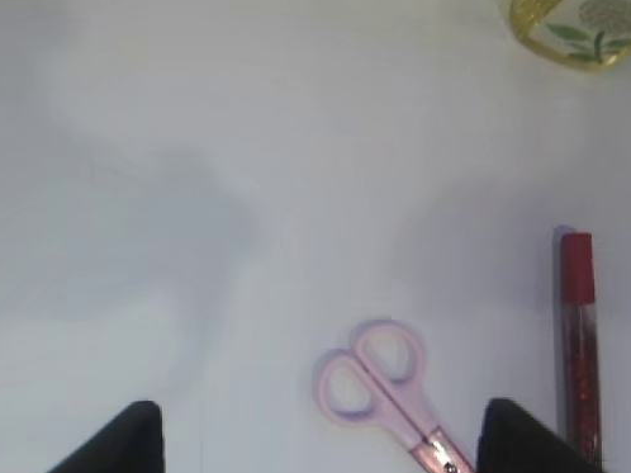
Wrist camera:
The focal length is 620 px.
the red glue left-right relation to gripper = right
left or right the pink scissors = right
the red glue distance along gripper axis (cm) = 15.0
